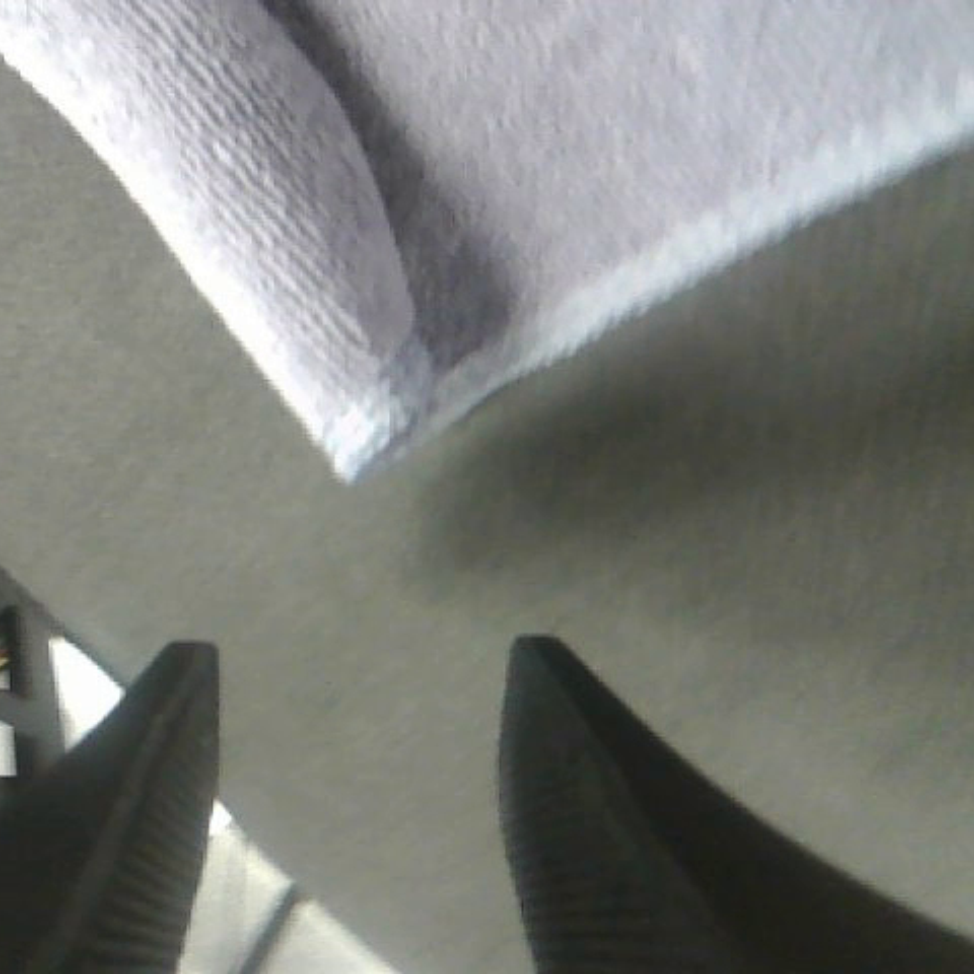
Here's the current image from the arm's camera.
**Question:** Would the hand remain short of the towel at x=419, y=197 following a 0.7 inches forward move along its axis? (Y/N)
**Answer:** Y

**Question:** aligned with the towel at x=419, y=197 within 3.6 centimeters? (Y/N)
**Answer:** N

